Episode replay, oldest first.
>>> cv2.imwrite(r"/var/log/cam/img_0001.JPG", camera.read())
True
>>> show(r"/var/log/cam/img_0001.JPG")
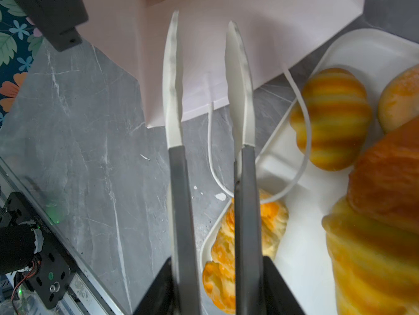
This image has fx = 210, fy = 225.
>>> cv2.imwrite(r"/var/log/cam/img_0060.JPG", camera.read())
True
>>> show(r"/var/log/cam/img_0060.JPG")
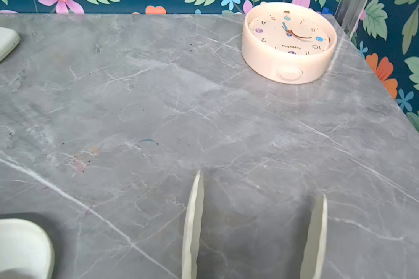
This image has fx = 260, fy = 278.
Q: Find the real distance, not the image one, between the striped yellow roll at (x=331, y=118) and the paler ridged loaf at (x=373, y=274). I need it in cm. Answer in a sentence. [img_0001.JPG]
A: That's roughly 11.5 centimeters.
